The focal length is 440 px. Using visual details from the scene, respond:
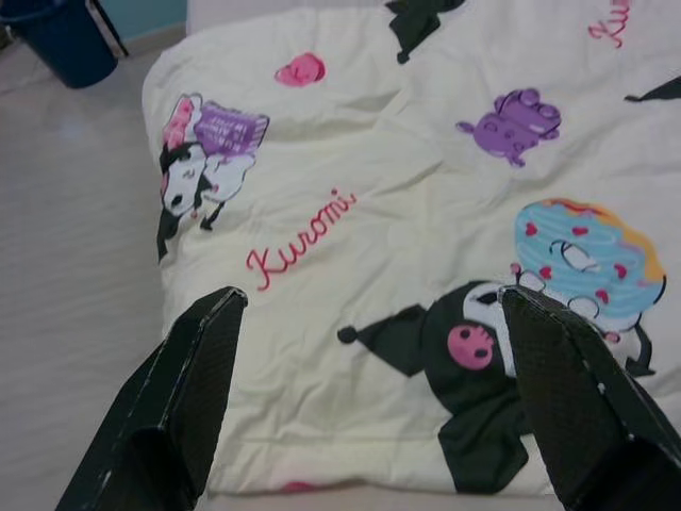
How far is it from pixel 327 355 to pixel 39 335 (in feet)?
2.875

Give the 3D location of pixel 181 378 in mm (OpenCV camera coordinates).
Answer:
(-27, 20, 73)

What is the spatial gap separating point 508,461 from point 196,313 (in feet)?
1.134

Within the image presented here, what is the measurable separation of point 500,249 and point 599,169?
147mm

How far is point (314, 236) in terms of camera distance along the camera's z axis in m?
0.454

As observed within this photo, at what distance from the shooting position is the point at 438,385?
1.217ft

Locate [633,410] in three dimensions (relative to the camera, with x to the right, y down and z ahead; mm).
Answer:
(44, 23, 67)

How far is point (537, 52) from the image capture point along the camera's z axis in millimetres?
544

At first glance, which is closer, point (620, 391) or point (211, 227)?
point (620, 391)

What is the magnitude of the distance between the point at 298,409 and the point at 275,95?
1.281 ft

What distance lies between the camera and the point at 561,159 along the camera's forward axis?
0.465 m

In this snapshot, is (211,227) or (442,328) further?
(211,227)

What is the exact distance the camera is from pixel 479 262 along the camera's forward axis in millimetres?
412

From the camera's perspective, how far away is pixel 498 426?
360mm

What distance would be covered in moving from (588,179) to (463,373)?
245mm

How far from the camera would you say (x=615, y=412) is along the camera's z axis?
67 mm

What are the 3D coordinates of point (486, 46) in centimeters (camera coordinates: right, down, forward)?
(18.3, -27.3, 55.9)

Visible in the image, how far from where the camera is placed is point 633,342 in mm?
354

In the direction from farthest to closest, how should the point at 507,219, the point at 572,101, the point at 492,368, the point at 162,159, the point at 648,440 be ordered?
the point at 162,159 > the point at 572,101 > the point at 507,219 > the point at 492,368 > the point at 648,440

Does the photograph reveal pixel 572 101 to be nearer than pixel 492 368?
No

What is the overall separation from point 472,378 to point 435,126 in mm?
291

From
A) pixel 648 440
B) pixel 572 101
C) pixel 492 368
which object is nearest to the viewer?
pixel 648 440

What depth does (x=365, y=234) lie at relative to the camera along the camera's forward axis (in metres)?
0.446
